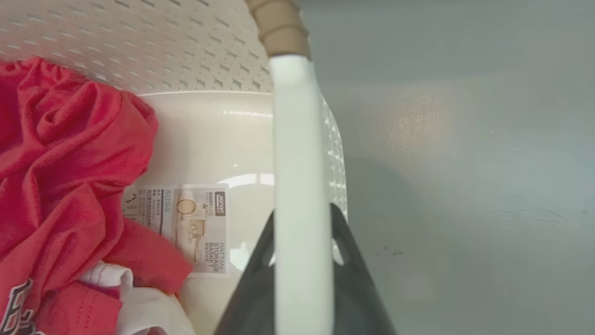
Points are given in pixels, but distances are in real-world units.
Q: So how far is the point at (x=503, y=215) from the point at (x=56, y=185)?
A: 28.0 cm
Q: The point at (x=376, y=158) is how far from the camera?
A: 31.1 cm
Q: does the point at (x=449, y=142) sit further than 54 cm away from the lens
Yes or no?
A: No
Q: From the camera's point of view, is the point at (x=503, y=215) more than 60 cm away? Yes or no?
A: No
